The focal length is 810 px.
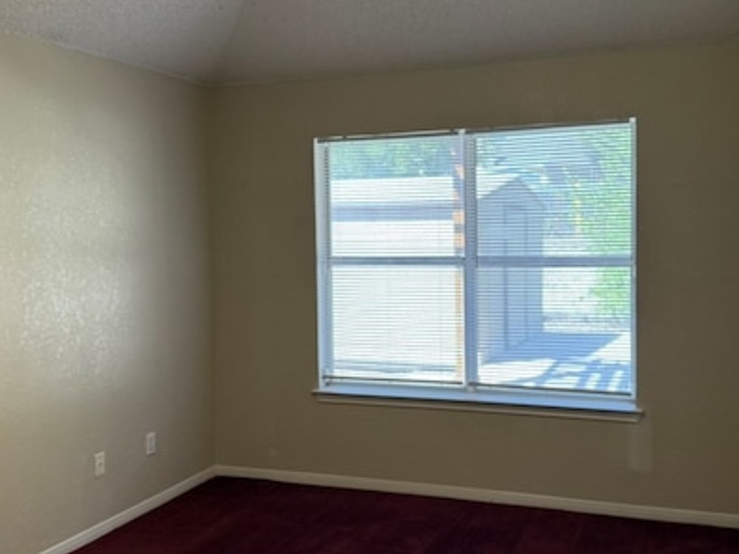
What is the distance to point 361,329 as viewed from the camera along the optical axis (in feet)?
15.4

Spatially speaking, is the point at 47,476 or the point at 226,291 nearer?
the point at 47,476

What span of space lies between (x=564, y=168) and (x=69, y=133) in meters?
2.44

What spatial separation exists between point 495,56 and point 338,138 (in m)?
0.99

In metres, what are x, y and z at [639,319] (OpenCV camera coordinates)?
(1.35, 0.21, 4.01)

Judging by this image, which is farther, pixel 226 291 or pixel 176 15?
pixel 226 291

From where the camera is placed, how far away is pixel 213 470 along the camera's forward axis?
4.91 meters

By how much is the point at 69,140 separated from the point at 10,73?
1.38ft

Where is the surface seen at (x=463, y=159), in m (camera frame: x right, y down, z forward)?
(0.51, -0.64, 4.36)

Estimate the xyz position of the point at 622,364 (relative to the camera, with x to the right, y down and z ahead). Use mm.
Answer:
(1304, 451, 4131)

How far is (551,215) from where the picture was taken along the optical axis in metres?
4.20

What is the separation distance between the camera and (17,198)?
3.50 metres

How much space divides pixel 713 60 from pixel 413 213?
1.71 metres

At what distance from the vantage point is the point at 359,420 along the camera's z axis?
4.61 meters

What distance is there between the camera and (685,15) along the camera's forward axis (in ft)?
12.1

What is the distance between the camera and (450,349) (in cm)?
451

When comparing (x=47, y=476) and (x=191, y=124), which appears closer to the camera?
(x=47, y=476)

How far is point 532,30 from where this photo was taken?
12.9 ft

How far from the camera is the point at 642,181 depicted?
3.96m

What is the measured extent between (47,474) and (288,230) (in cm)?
183

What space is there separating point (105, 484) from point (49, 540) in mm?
399
